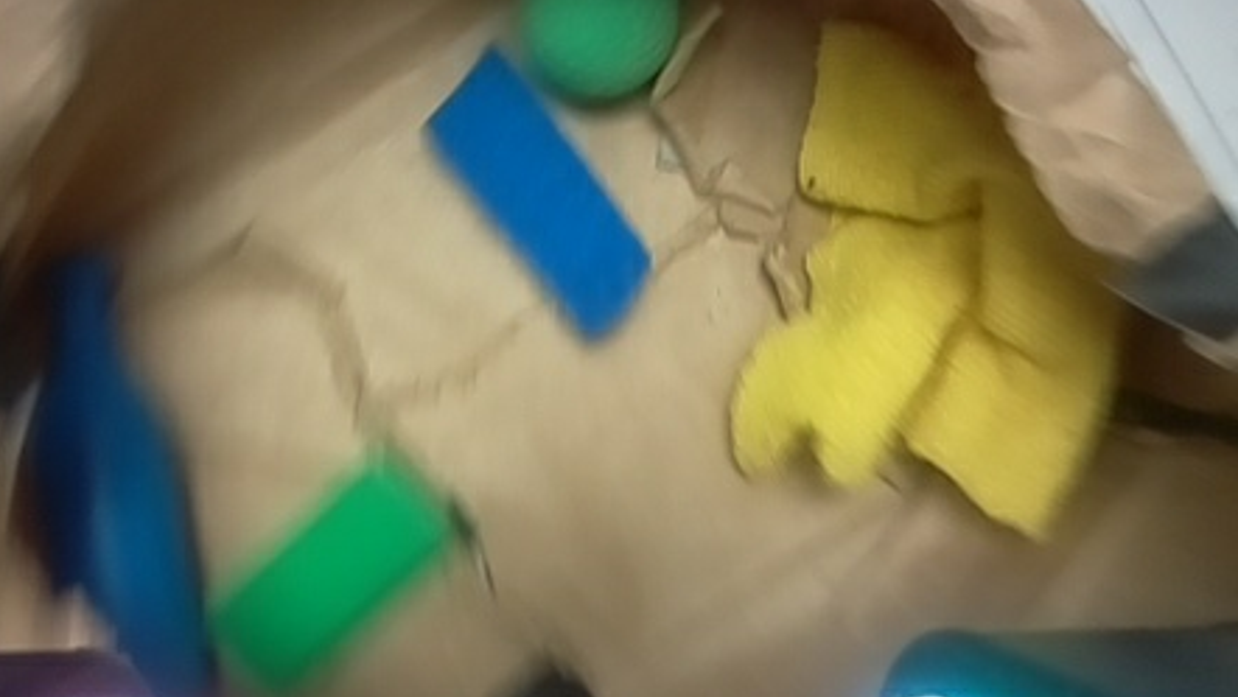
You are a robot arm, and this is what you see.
- If the image were flipped top-to-bottom, would the blue block at <536, 191> lie to the left or right of the green block at <337, 575>?
- right
- Turned upside down by a half turn, would the image show the green block at <337, 575> in its left half?
- no
- If the image is revealed gradually from the bottom up, which of the blue block at <536, 191> or the green block at <337, 575> appears last?
- the blue block
